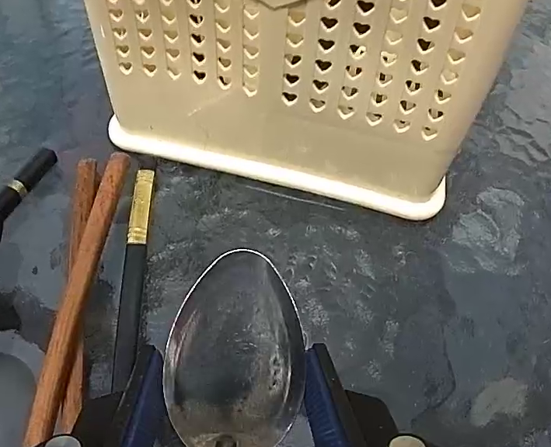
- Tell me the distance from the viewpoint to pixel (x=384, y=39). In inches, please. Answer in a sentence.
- It's about 5 inches away.
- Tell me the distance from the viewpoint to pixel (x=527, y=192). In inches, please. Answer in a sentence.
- It's about 7 inches away.
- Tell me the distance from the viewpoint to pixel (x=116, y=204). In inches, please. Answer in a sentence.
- It's about 6 inches away.
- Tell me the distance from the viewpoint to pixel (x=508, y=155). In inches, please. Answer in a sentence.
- It's about 8 inches away.
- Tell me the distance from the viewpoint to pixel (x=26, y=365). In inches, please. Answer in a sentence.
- It's about 5 inches away.
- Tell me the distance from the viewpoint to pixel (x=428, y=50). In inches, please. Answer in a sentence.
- It's about 5 inches away.
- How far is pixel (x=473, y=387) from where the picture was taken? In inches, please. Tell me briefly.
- Looks like 5 inches.
